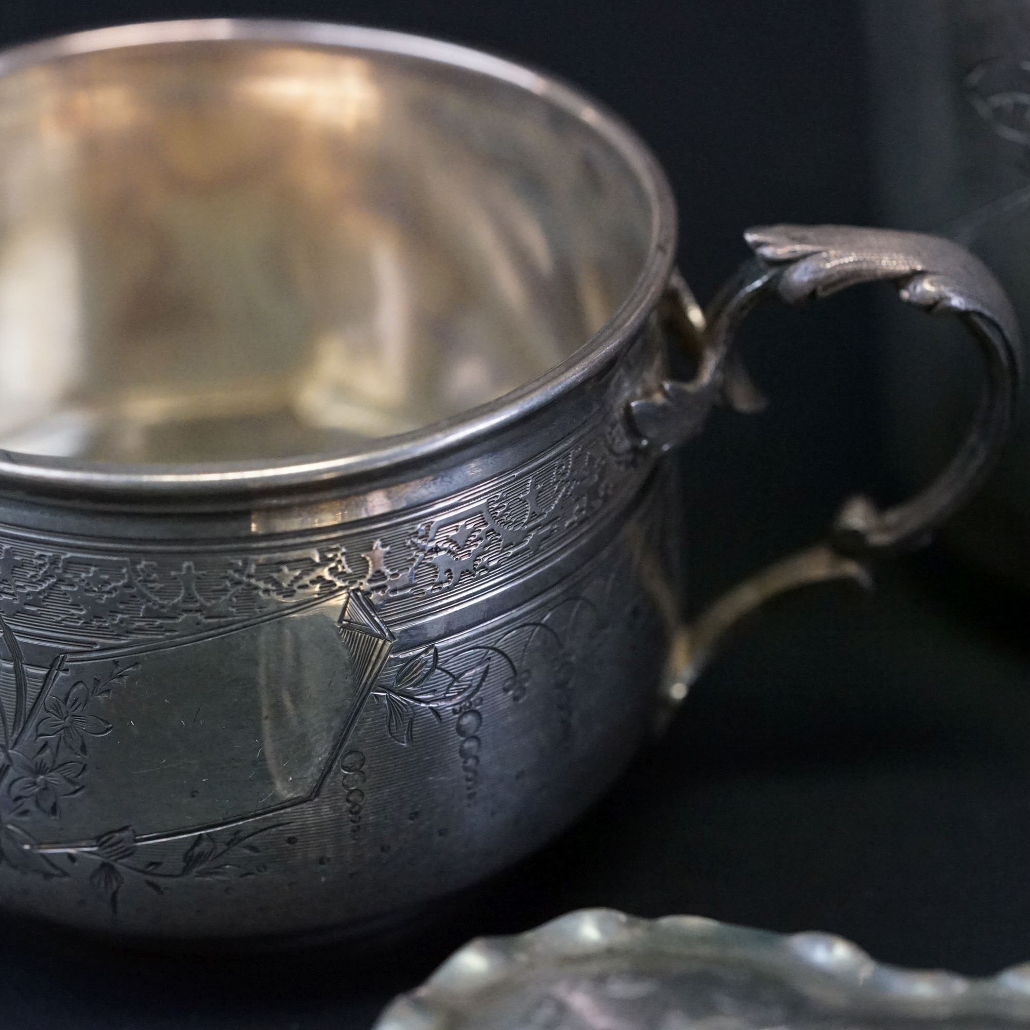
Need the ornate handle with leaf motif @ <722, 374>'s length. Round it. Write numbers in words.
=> Two inches
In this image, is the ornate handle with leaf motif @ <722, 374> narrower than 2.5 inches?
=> Yes
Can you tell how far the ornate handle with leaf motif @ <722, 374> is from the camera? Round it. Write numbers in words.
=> Eleven inches
